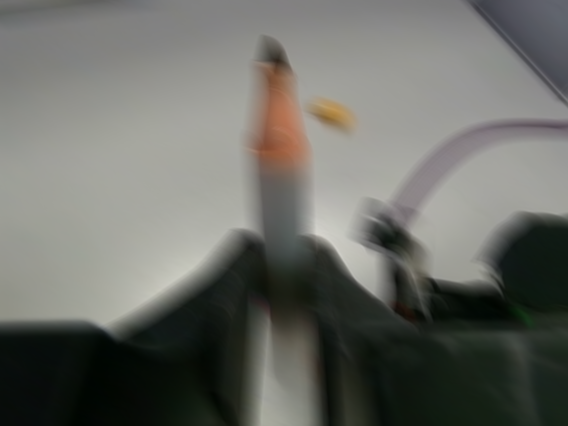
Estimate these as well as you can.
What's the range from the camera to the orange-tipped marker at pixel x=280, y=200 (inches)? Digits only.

5

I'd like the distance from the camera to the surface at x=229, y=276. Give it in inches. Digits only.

4

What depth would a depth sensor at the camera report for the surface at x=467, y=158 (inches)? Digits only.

24

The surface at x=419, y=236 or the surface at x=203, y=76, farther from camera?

surface at x=203, y=76

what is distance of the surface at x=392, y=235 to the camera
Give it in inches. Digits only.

13

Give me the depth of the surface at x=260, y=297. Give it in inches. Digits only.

4

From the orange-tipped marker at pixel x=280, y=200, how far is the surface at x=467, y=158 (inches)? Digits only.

22

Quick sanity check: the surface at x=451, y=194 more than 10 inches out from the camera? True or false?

true

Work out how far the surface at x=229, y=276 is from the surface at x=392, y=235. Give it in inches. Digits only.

9

